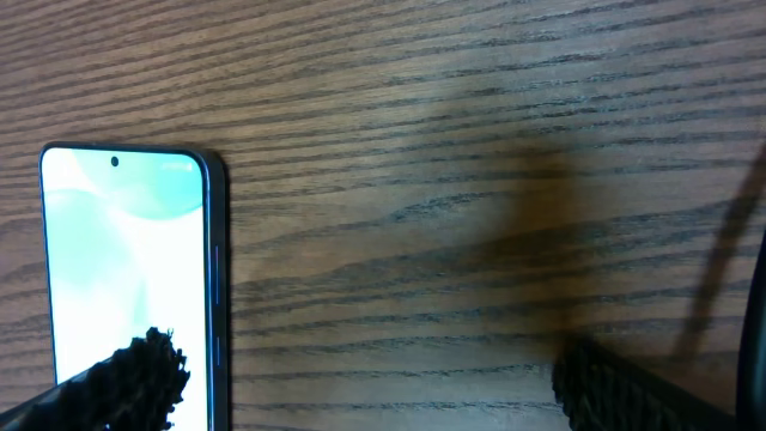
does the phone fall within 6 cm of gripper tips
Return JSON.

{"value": false}

